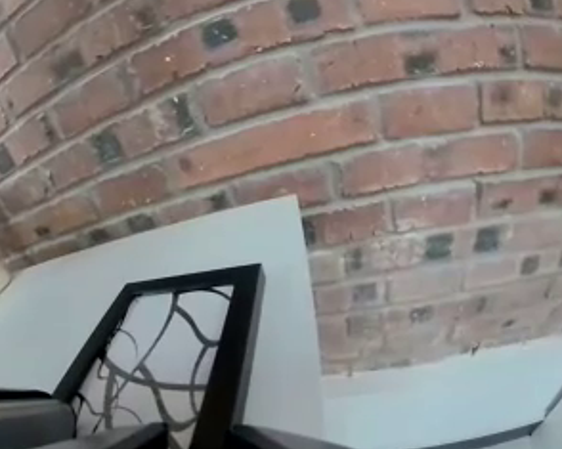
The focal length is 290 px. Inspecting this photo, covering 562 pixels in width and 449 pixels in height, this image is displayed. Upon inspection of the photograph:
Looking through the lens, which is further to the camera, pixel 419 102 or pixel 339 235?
pixel 339 235

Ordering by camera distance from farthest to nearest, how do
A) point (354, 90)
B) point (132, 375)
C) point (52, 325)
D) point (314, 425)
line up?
point (354, 90)
point (52, 325)
point (132, 375)
point (314, 425)

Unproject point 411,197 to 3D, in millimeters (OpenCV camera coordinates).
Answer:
(156, -35, 354)

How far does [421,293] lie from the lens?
1.373 feet

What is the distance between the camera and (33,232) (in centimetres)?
35.2

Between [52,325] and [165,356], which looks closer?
[165,356]

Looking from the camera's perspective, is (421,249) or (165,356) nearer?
(165,356)

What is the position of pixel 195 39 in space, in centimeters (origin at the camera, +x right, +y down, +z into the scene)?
(-7.4, -19.0, 26.9)

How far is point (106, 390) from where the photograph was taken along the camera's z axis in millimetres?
114

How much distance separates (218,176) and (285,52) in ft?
0.49

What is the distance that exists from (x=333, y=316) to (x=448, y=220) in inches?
8.15

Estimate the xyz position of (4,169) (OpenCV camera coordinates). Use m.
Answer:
(-0.386, -0.104, 0.303)

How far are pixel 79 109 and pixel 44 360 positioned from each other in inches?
11.18

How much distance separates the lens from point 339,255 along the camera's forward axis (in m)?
0.39

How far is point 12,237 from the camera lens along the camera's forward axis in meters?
0.35

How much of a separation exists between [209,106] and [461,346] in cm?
55.1

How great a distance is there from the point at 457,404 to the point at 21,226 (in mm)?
853

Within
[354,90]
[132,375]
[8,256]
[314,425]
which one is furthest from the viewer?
[8,256]

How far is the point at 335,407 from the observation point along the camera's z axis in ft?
1.61

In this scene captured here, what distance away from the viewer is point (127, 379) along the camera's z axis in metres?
0.12

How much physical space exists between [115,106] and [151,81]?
52 millimetres

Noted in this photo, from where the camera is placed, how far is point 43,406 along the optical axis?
7.7 cm

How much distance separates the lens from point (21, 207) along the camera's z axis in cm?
33.1
